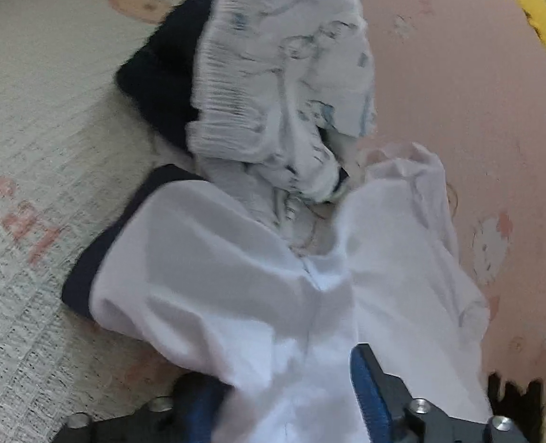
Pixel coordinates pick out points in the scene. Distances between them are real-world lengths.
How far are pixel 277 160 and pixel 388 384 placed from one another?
0.117 metres

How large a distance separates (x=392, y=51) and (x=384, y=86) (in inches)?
2.84

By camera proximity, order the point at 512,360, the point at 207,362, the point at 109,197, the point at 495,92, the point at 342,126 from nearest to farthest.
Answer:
the point at 207,362 → the point at 109,197 → the point at 342,126 → the point at 495,92 → the point at 512,360

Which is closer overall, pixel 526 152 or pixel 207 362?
pixel 207 362

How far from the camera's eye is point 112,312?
0.082m

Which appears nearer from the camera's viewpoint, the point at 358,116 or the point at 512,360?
the point at 358,116

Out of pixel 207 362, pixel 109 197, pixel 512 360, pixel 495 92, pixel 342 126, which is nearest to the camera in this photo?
pixel 207 362

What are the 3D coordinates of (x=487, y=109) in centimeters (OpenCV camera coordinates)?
(37.9, -22.4, 40.1)

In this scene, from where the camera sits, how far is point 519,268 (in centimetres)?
49.3

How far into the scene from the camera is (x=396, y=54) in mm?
393

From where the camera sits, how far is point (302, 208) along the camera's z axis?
0.189 meters

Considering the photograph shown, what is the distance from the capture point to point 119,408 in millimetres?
85

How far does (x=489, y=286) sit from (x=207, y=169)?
2.080 ft

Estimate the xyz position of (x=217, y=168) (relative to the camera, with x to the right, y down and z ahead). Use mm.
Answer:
(-28, -27, 146)

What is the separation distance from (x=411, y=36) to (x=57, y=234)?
0.535 m

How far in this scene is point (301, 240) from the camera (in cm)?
17.8

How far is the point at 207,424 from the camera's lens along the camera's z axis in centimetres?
7.4

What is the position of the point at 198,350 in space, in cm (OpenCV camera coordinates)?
(-2.5, 4.1, 8.6)

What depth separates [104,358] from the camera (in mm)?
92

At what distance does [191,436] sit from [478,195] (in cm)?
55.8

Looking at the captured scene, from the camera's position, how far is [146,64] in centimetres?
13.1

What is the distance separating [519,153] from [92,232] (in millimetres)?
653

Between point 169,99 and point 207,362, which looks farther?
point 169,99
